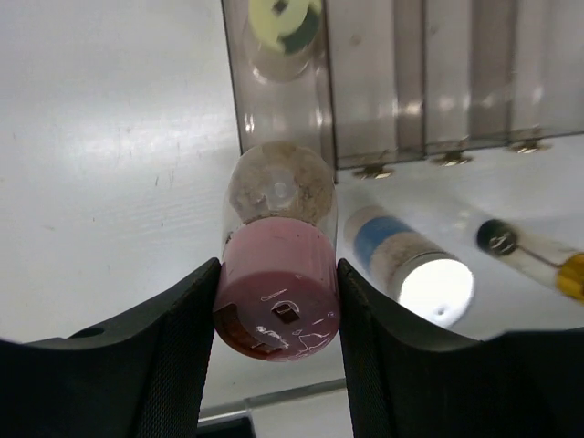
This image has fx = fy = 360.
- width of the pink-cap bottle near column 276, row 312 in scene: 0.044 metres
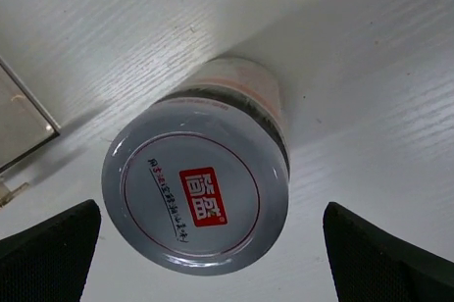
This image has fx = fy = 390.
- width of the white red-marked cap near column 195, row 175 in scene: 0.058 metres
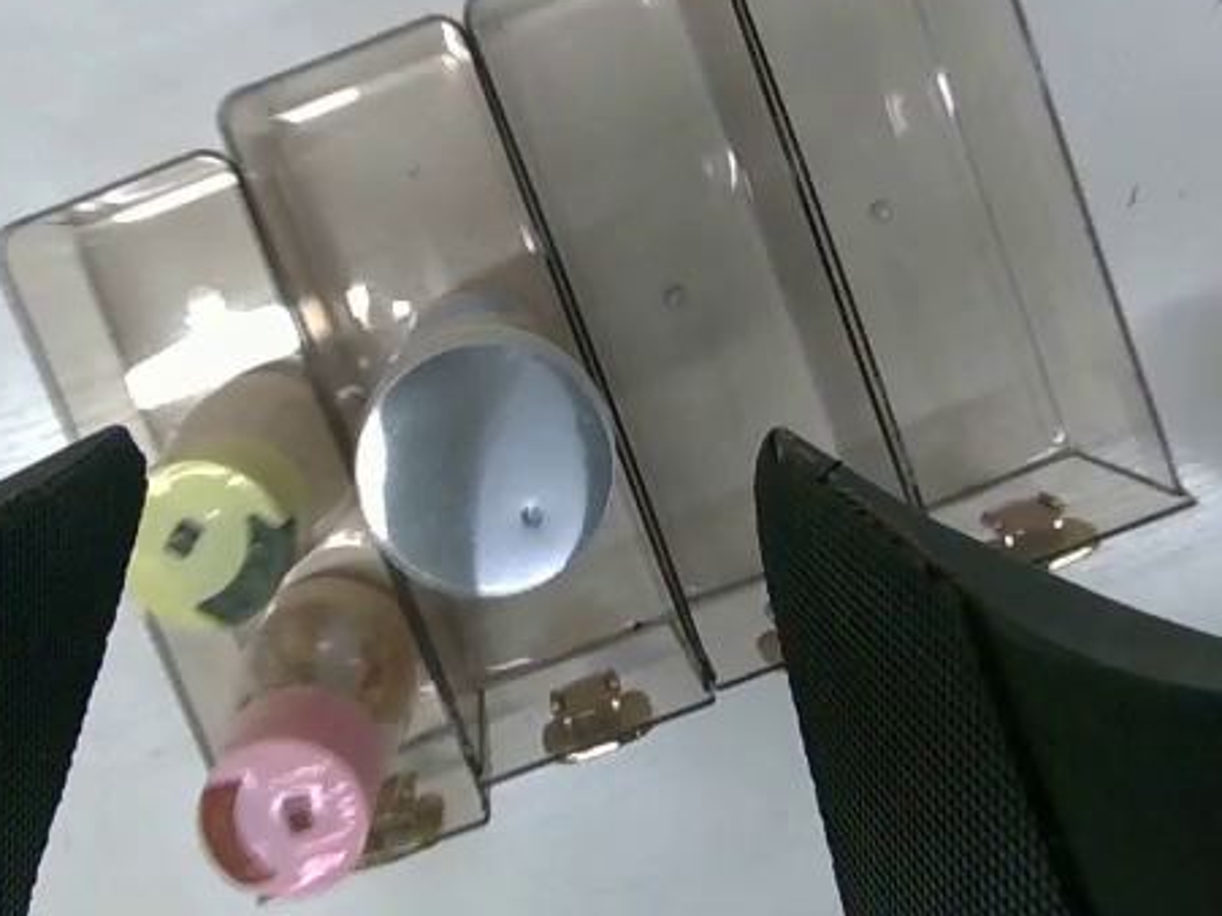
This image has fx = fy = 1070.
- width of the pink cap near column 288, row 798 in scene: 0.043 metres
